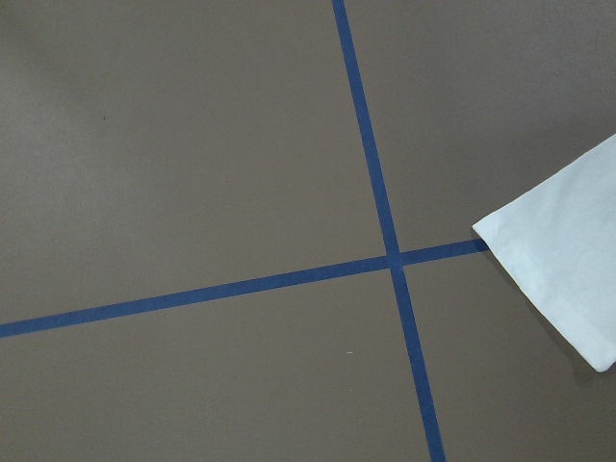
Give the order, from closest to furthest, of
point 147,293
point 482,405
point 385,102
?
1. point 482,405
2. point 147,293
3. point 385,102

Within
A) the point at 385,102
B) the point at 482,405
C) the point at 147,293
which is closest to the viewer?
the point at 482,405

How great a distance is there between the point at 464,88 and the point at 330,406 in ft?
0.87

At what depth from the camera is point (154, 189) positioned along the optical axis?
0.35 metres

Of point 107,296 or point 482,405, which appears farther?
point 107,296

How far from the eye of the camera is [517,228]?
1.087 feet

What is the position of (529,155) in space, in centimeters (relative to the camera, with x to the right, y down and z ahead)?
(17.0, -6.0, 34.4)

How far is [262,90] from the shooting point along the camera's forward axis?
36.6 centimetres

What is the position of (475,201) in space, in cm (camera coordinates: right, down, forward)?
(12.7, -2.4, 33.9)

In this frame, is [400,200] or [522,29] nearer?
[400,200]

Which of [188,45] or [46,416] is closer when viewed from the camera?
[46,416]

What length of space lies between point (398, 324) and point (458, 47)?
0.753ft

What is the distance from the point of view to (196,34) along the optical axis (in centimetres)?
38.0

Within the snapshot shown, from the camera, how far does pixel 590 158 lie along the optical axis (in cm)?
34.0

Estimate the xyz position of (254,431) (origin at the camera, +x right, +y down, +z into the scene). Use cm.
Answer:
(-3.8, 13.9, 31.3)

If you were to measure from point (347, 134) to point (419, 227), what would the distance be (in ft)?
0.30

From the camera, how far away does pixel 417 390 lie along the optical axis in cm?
31.4

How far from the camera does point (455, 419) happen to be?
30.9 cm

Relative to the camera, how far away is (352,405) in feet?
1.03

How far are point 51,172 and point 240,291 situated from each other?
18.3 cm

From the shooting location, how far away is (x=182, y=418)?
1.041 feet

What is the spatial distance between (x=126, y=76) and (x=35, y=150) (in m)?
0.10

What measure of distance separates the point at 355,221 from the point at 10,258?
10.62 inches
